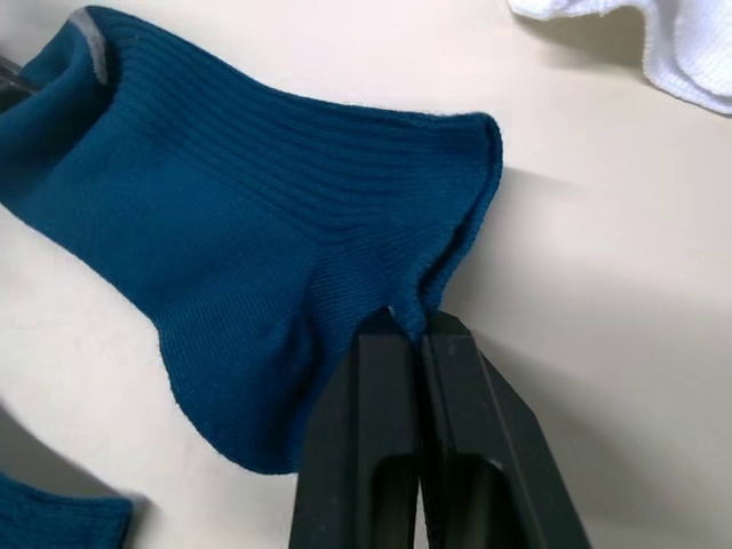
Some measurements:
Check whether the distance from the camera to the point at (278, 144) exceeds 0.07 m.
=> yep
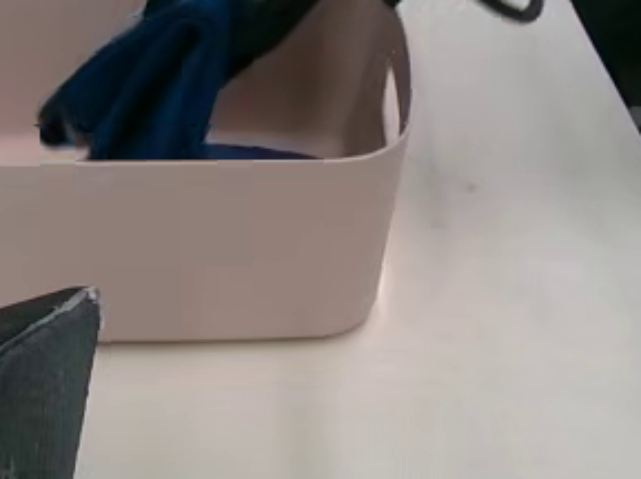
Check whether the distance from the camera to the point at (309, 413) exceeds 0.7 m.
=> nope
